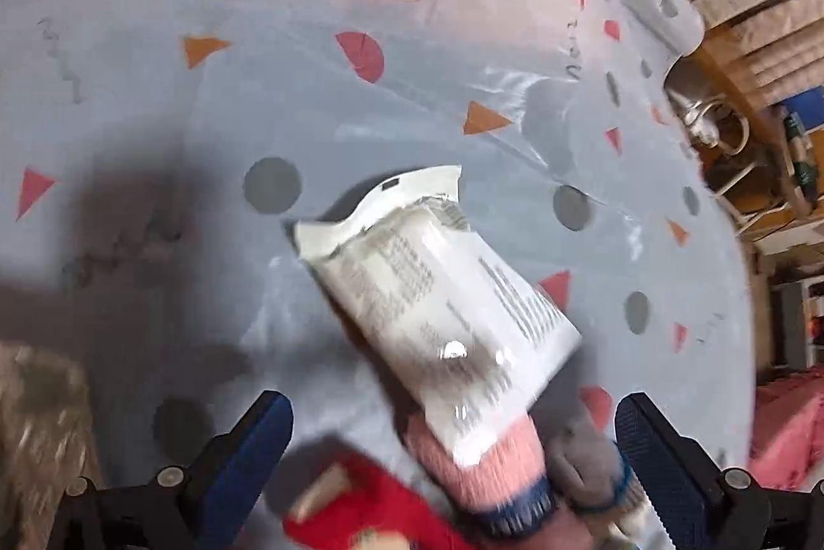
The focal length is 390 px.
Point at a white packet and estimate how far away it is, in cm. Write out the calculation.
Position in the image: (475, 341)
Edge pixels: (367, 194), (528, 408)
Apparent size = √((528 − 367)² + (408 − 194)²) = 268 px
Real size ≈ 12.2 cm
Depth = focal length × real size ÷ apparent size = 390 × 12.2 ÷ 268 = 17.8 cm
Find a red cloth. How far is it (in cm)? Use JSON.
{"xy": [377, 523], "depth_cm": 12.8}
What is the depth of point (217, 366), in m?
0.144
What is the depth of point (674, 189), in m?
0.340
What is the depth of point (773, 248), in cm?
151.7
